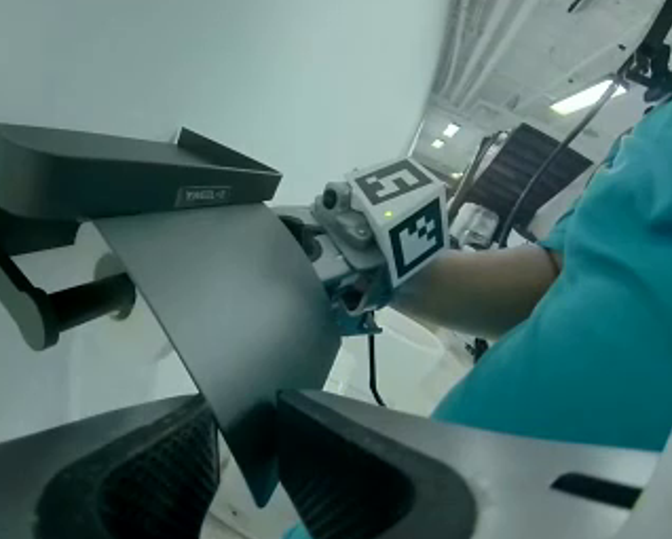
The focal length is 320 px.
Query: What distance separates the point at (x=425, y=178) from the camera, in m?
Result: ~0.243 m
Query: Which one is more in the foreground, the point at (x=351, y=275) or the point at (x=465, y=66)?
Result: The point at (x=351, y=275)
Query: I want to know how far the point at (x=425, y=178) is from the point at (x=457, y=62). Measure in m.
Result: ~3.407 m
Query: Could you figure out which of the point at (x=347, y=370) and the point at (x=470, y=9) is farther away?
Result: The point at (x=470, y=9)
